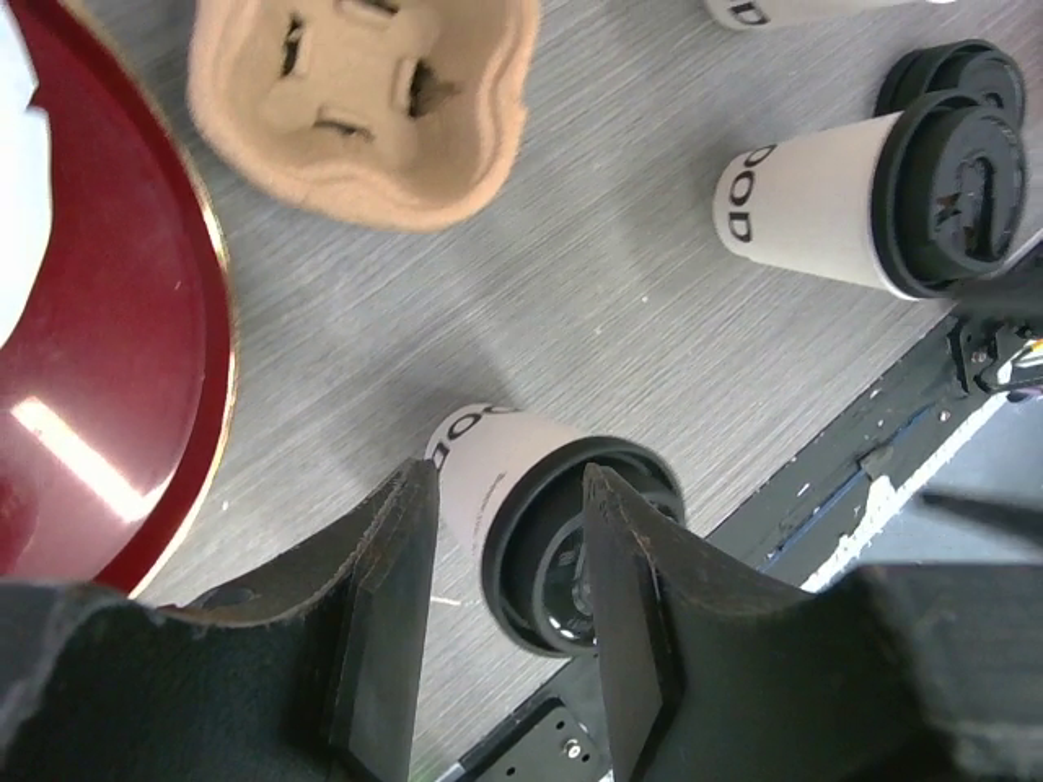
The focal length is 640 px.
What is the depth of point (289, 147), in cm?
20.6
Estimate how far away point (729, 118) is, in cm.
35.9
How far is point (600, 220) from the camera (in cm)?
33.7
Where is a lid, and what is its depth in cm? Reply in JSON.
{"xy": [950, 191], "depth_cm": 26.3}
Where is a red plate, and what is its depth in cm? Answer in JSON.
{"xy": [118, 359], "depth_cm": 24.7}
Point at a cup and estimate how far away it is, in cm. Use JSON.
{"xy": [903, 204], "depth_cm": 26.2}
